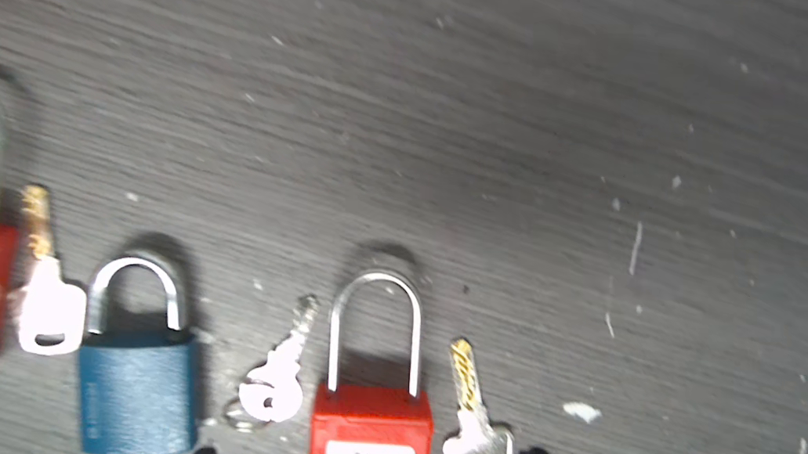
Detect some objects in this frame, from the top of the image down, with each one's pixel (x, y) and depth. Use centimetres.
1. silver key: [50, 311]; 17.7 cm
2. silver key: [272, 391]; 18.2 cm

